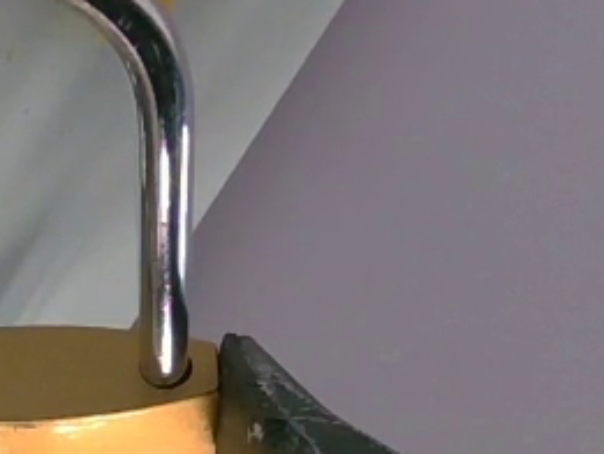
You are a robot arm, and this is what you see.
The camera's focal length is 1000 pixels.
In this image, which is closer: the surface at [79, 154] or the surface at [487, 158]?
The surface at [79, 154], I think.
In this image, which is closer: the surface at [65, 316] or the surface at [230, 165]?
The surface at [65, 316], I think.
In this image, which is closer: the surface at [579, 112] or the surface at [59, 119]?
The surface at [59, 119], I think.
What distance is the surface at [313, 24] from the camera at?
I'd estimate 726 mm.
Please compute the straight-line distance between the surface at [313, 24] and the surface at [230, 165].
I get 117 mm.
